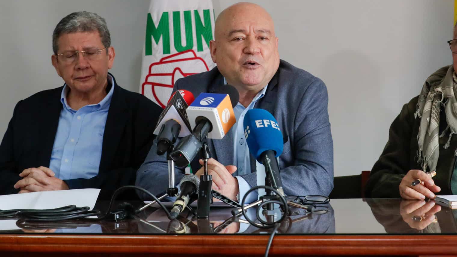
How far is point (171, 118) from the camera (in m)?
3.410
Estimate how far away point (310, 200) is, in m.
3.588
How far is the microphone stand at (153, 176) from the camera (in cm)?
343.2
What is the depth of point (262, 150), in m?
3.384
